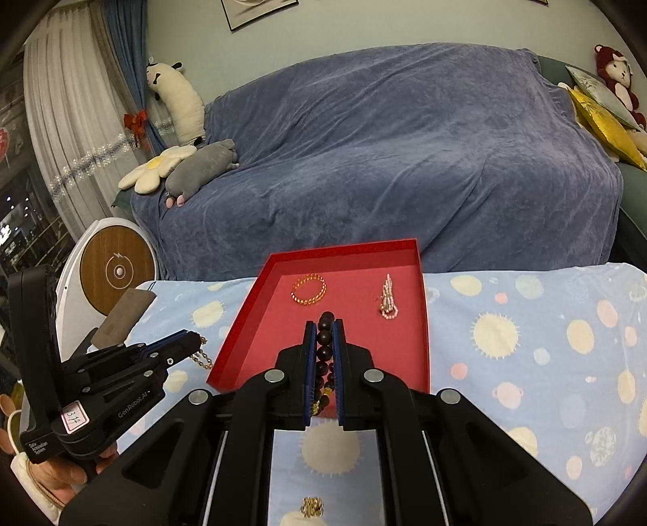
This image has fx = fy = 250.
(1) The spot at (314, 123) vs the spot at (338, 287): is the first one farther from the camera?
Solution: yes
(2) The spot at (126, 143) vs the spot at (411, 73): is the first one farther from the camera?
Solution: yes
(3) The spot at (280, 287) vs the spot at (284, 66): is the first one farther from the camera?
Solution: no
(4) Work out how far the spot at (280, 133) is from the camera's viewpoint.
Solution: 1116 mm
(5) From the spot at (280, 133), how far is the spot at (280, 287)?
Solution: 992 mm
